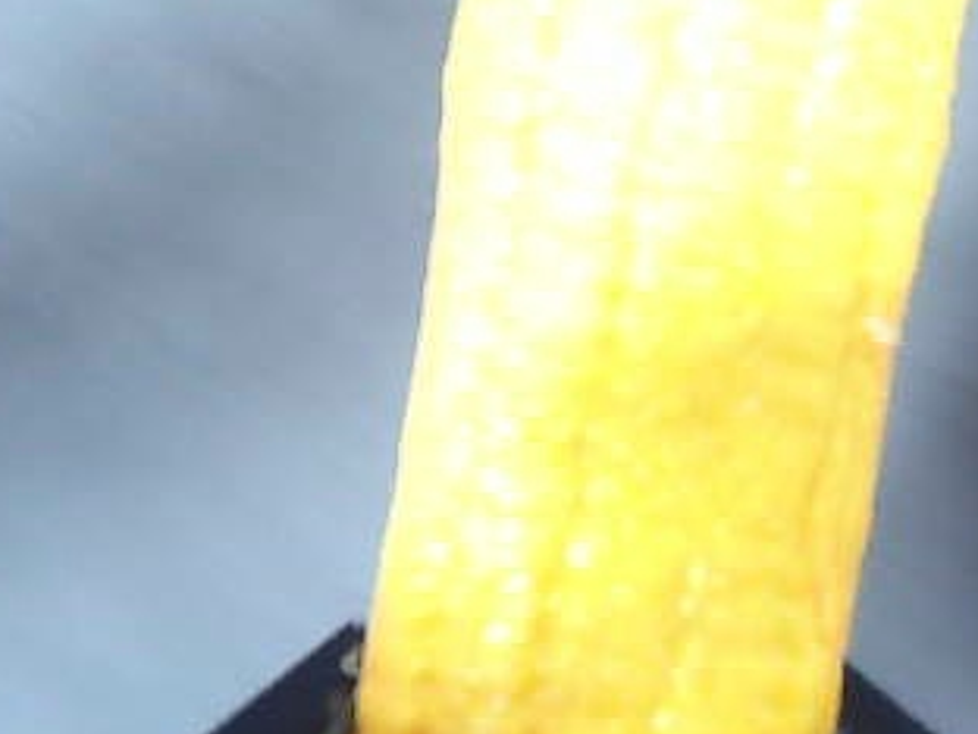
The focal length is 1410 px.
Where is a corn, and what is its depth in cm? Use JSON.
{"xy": [656, 425], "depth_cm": 9.4}
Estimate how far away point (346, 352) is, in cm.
32.9
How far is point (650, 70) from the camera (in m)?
0.095
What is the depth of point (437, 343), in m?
0.099
